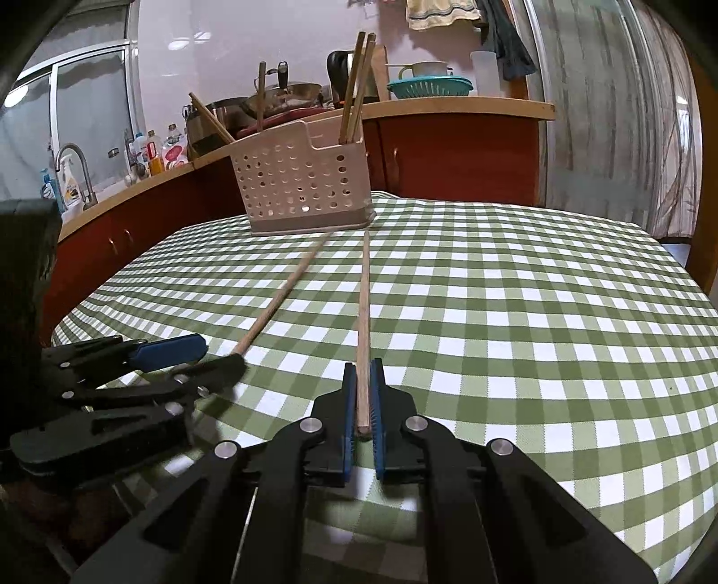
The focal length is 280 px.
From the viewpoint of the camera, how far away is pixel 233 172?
30.13 inches

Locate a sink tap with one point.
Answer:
[85, 171]

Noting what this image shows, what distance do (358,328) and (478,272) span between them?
112 mm

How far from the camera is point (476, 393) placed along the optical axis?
0.120m

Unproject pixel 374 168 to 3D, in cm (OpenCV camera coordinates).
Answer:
(3.2, -32.9, 61.8)

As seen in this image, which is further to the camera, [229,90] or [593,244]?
[229,90]

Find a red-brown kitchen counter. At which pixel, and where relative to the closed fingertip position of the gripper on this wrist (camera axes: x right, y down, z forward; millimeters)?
[449, 148], offset (196, -380, 395)

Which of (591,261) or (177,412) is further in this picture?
(591,261)

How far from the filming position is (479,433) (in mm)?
103

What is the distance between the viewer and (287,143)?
0.911 ft

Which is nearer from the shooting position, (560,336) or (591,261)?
(560,336)

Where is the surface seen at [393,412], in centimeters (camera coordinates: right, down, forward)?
(1.1, 3.7, 8.9)

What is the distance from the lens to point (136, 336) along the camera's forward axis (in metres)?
0.210

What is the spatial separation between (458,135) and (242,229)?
484mm

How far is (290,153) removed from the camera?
0.286 meters

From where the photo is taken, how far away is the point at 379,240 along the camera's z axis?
0.290 m

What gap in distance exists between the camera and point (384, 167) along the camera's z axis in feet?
2.003

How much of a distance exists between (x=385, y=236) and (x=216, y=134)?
0.988 meters

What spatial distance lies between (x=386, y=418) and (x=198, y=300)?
23.8 centimetres
